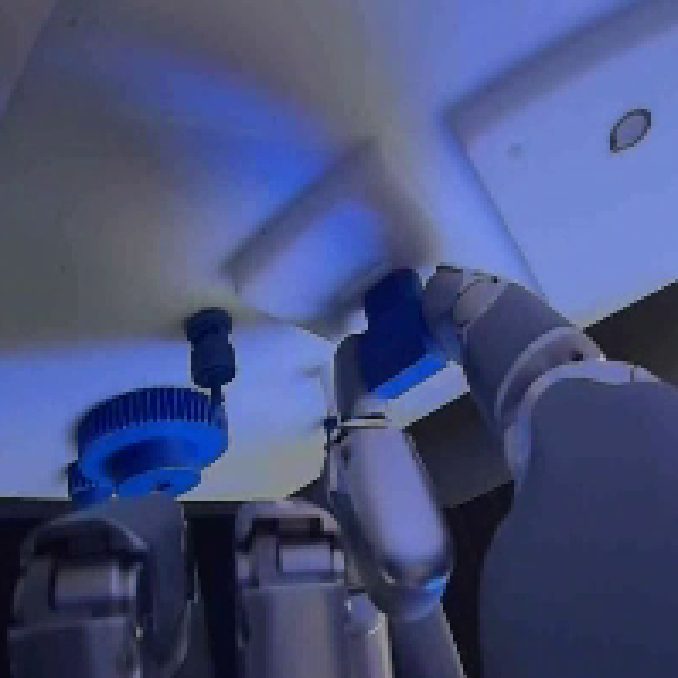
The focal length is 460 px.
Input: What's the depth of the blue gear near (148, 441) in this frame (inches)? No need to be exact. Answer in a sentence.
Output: The z-distance from the camera to the blue gear near (148, 441) is 7 in.
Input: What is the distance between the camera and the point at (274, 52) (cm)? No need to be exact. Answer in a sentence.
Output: The range from the camera to the point at (274, 52) is 8 cm.
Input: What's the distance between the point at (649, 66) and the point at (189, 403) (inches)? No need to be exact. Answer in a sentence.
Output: The 3D distance between the point at (649, 66) and the point at (189, 403) comes to 6 in.
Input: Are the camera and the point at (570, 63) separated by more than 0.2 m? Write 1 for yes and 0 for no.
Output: 0
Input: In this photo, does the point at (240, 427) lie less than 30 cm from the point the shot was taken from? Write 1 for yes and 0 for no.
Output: 1
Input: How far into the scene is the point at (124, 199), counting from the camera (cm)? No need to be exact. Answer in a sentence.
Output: The point at (124, 199) appears at a camera distance of 10 cm.
